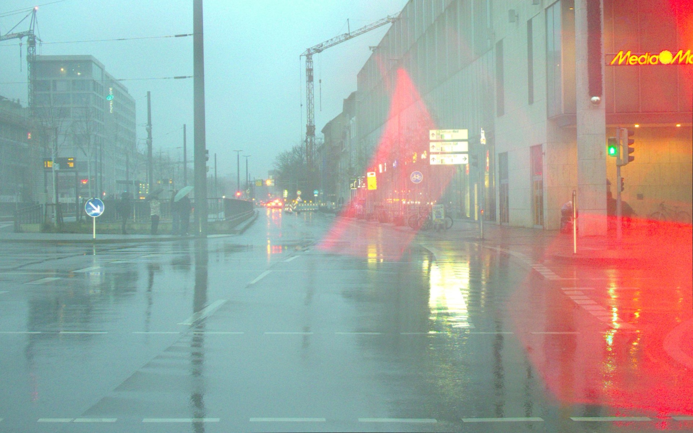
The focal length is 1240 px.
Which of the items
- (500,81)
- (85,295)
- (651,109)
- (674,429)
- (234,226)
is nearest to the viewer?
(674,429)

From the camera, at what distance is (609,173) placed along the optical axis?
148 ft

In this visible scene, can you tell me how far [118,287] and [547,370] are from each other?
23.8m

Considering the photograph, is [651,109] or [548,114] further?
[548,114]

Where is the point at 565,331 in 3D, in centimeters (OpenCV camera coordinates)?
(909, 487, 5090)

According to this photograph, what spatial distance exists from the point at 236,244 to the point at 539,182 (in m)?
13.5

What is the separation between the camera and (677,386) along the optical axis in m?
9.79

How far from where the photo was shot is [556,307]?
5115 centimetres

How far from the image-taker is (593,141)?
45089 mm

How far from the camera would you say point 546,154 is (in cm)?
5626

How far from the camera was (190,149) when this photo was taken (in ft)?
130

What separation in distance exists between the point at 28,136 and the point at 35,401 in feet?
102

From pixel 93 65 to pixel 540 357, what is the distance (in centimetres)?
2646

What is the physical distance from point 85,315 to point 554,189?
21.3 m

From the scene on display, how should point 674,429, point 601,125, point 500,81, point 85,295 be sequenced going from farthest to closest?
point 500,81 > point 601,125 > point 85,295 > point 674,429

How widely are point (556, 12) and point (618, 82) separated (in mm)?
4425

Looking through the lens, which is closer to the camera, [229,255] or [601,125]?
[601,125]

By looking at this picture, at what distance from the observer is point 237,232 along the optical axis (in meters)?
49.9

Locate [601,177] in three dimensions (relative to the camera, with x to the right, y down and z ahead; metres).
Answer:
(9.38, -1.26, 45.05)

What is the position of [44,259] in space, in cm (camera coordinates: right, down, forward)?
(-948, 149, 3914)

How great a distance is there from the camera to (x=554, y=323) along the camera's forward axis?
168 ft

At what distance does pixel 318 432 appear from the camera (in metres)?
7.64
